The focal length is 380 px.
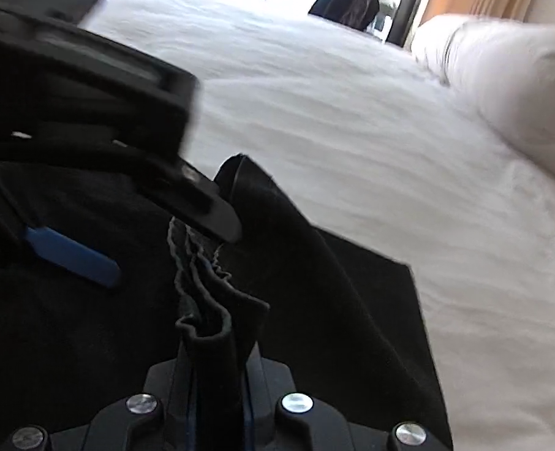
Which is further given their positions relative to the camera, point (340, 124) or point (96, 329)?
point (340, 124)

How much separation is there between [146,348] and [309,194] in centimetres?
21.1

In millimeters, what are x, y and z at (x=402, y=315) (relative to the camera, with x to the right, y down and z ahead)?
(93, 64, 261)

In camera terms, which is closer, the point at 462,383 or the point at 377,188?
the point at 462,383

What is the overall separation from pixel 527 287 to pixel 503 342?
0.124m

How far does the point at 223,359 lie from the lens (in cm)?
8.0

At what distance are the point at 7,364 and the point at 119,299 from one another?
0.075 metres

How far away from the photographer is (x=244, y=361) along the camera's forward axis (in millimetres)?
94

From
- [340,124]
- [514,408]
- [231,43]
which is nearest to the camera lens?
[514,408]

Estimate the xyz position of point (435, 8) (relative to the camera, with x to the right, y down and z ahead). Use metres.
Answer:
(1.186, -1.512, 2.205)

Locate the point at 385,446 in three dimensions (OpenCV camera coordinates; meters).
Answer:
(0.027, 0.049, 0.073)

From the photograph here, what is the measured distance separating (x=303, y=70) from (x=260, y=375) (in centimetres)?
63.3

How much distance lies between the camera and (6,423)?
12.7 centimetres

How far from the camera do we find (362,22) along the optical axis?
6.047 ft

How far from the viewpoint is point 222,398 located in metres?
0.082

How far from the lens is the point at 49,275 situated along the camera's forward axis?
0.191 m

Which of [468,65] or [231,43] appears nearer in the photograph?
[231,43]

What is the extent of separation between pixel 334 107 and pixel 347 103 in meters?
0.042

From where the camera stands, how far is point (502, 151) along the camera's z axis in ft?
2.484

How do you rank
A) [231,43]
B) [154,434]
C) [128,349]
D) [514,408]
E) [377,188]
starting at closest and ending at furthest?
[154,434] → [128,349] → [514,408] → [377,188] → [231,43]

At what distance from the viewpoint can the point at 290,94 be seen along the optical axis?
522 mm

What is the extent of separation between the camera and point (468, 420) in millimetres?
221

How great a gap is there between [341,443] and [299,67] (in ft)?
2.179
